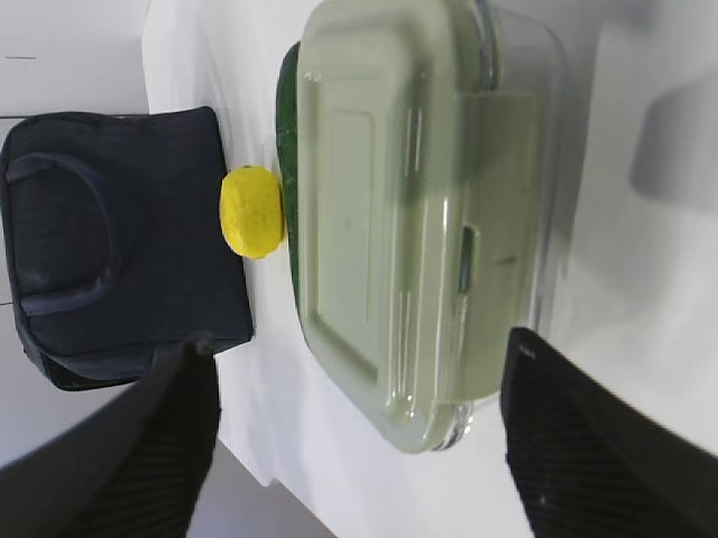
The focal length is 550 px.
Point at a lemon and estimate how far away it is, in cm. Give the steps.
Location: (250, 202)
Edges: (251, 167), (251, 258)
Apparent size = 258 - 167 = 91 px
True size: about 6.5 cm
Distance = focal length * true size / apparent size = 550 * 6.5 / 91 = 39.3 cm
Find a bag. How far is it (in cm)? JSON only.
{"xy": [123, 266], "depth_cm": 44.3}
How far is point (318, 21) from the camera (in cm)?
19.0
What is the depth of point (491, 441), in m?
0.224
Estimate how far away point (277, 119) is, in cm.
28.7
